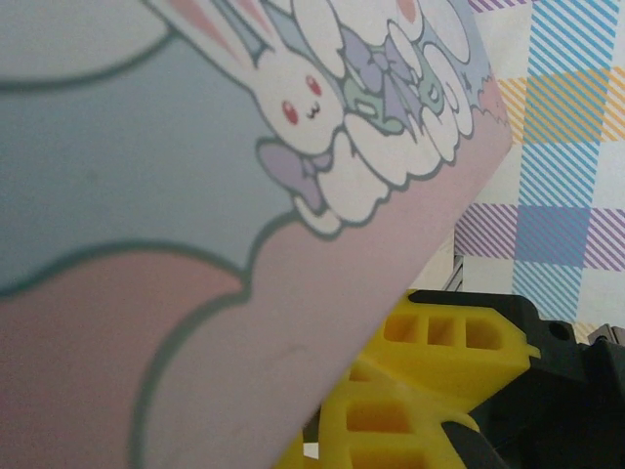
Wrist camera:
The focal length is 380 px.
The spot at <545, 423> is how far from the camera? 4.8 inches
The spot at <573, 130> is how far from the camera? 19.5 inches
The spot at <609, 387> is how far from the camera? 4.0 inches
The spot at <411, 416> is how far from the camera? 2.5 inches
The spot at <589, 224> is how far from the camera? 20.5 inches
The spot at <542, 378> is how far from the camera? 4.3 inches
